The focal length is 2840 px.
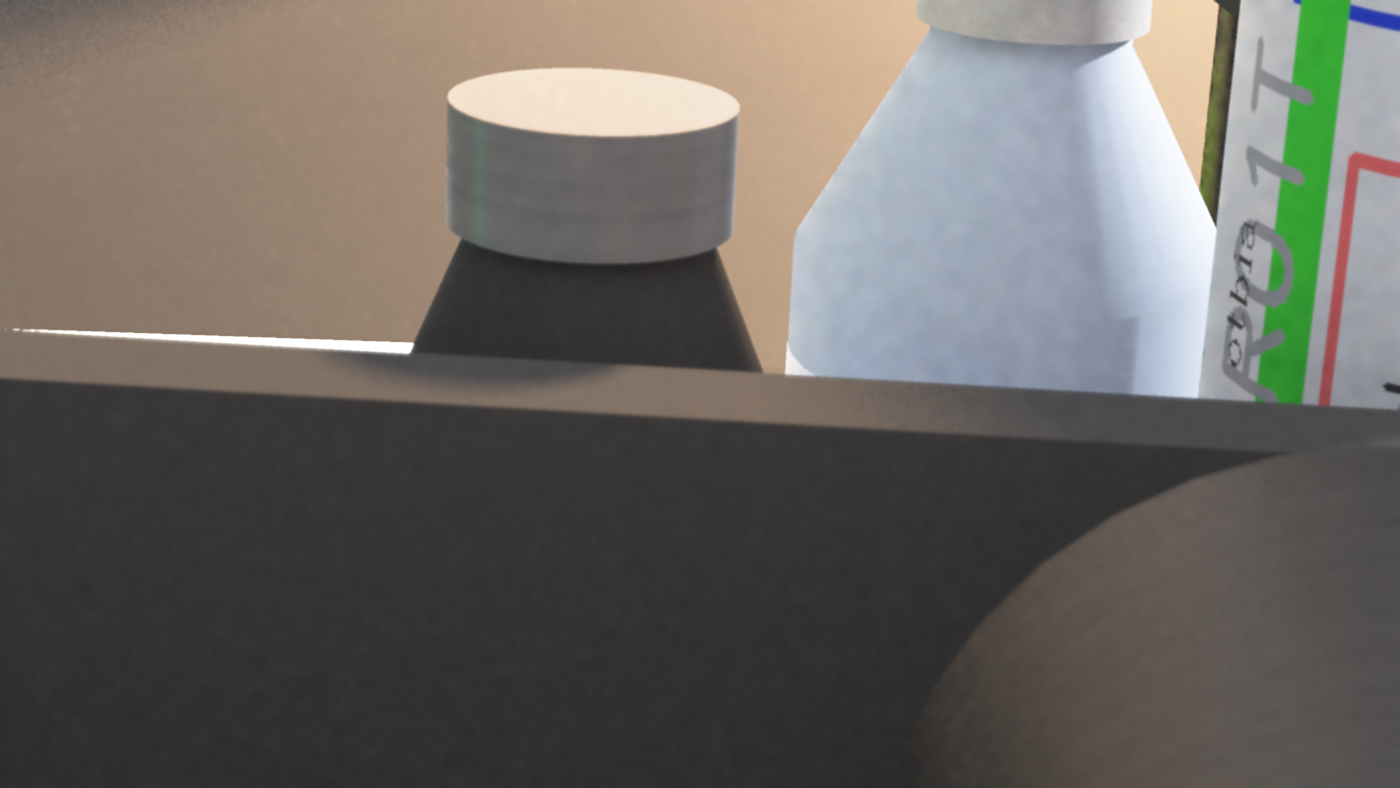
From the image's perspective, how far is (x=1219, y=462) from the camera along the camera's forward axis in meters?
0.245

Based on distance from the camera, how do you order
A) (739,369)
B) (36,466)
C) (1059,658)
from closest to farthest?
(1059,658) < (36,466) < (739,369)

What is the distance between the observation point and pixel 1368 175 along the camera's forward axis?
0.294 m

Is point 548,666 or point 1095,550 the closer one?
point 1095,550

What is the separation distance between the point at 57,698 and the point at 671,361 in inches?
2.74

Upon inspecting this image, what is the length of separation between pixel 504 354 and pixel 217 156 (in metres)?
0.529

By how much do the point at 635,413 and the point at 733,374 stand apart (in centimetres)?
1.5

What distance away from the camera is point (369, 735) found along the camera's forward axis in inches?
10.11

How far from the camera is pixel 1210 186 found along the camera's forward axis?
0.478 metres

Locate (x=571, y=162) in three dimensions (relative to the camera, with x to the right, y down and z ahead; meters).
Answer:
(-0.013, -0.023, 0.278)

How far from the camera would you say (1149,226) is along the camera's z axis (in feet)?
1.162

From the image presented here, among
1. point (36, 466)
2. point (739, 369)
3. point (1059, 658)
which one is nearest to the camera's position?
point (1059, 658)

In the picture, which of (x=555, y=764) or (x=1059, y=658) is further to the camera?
(x=555, y=764)

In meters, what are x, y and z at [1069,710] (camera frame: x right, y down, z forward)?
(0.024, 0.020, 0.184)

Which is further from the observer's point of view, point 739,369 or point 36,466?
point 739,369

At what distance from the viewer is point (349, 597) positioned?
0.252 metres

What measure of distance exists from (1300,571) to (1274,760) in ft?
0.066

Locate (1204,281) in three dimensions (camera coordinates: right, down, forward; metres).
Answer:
(0.064, -0.014, 0.359)

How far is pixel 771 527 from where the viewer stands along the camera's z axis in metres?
0.248

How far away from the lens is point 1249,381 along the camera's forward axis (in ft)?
1.032

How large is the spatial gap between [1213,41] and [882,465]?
797 millimetres

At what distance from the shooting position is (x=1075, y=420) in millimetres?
250

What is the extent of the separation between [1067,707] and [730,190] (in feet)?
0.378
